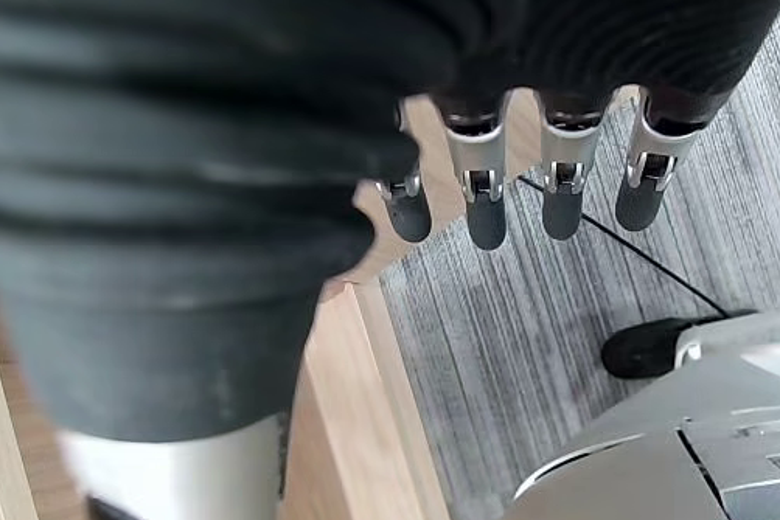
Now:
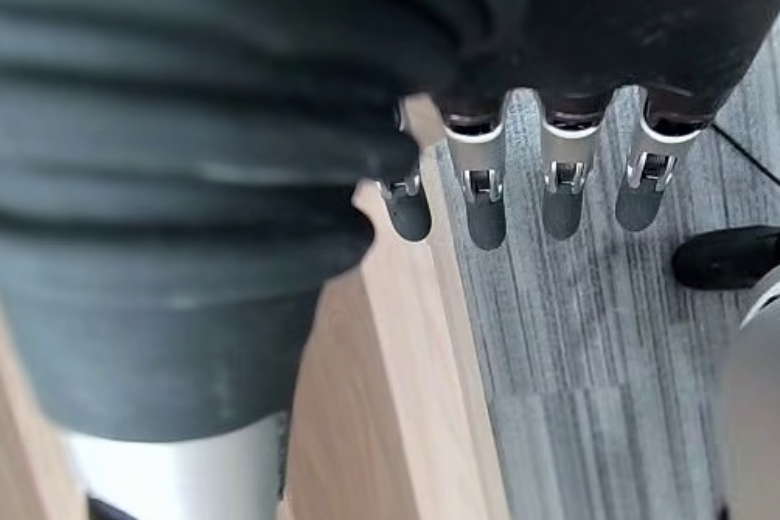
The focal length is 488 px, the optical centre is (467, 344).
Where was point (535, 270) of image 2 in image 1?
[479, 373]
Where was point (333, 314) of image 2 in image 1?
hidden
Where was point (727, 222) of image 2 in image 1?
[643, 318]
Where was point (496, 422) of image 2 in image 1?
out of view
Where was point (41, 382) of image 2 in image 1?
on the gripper
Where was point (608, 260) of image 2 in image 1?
[544, 358]
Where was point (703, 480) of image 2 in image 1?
out of view
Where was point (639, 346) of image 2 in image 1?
hidden
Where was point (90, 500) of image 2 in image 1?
on the gripper
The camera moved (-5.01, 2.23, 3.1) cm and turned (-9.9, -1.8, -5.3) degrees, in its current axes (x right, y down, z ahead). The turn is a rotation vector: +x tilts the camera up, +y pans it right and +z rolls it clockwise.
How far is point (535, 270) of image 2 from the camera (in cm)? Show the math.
In image 1: (479, 373)
Lens distortion: small
Without the rotation = (479, 373) rotated by (9.9, 1.8, 5.3) degrees = (496, 290)
Shift in x = 496 - 535 = -39 px
Pixels from centre = 496 - 467 = 29 px
Depth = (focal length * move right - pixels from centre * move ahead) / shift = (488 * (-5.01) - 29 * 3.1) / (-39) = (-2444.88 - 89.9) / (-39) = -2534.78 / (-39) = 65.0 cm
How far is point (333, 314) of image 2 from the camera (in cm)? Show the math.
In image 1: hidden, so can't triangulate
Depth by eye: about 67.6 cm
